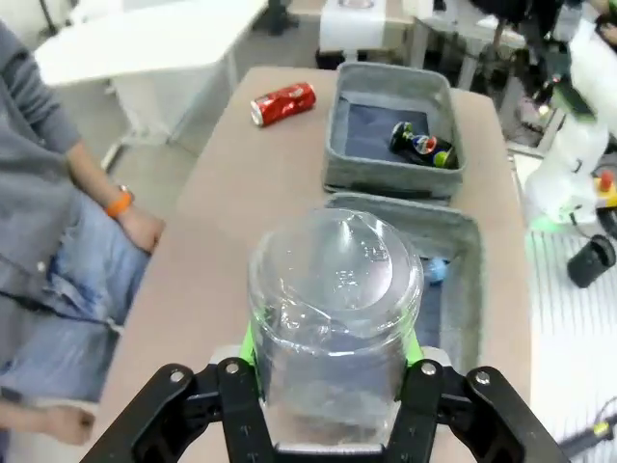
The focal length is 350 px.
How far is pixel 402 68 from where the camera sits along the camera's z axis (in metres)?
0.63

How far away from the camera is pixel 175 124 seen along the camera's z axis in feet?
6.56

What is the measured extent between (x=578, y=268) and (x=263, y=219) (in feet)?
2.19

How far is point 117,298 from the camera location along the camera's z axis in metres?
0.49

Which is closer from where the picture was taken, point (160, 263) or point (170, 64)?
point (160, 263)

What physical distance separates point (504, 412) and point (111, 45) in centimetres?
147.0

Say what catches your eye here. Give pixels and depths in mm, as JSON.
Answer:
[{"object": "red can", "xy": [282, 102], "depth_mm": 653}, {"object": "cup", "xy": [335, 309], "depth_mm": 99}, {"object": "dark can", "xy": [423, 146], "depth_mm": 567}]

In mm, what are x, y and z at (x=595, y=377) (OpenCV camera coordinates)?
(587, 289, 511)

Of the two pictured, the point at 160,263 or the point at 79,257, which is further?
the point at 160,263

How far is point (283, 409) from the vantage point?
11.6 centimetres

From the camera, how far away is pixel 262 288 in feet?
0.35

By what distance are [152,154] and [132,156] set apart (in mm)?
147

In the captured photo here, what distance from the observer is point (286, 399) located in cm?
11.2

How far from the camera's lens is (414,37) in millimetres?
1413

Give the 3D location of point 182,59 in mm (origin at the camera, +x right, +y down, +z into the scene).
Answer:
(-378, -521, 882)

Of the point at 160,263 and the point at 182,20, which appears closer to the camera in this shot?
the point at 160,263

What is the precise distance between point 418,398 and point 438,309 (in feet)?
1.30

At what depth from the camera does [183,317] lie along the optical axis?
0.47 meters
